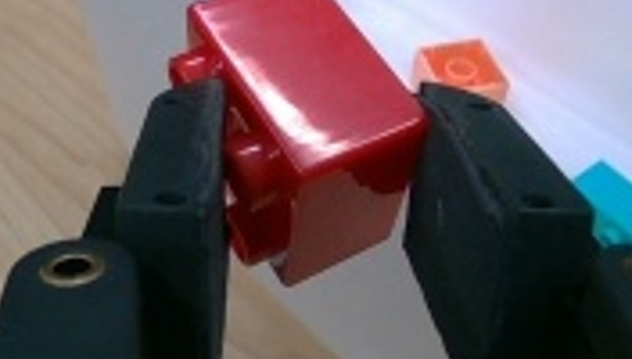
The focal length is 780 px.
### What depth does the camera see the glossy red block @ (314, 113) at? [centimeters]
9.9 centimeters

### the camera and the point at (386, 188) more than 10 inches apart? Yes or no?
no

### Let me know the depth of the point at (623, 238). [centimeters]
28.2 centimeters

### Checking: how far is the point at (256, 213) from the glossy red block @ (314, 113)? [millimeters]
15 millimeters

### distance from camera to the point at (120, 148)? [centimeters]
35.1 centimeters

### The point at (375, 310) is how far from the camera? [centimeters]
23.1 centimeters

